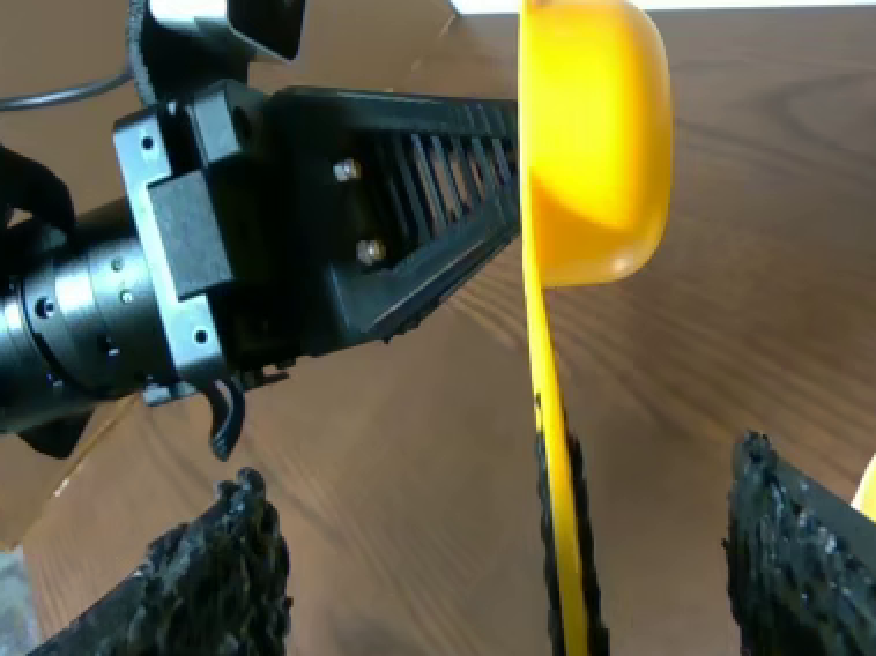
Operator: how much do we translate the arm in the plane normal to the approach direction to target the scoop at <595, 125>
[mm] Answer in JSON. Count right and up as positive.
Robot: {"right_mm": 21, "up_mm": 37}
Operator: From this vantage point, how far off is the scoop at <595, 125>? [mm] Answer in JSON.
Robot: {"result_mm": 138}
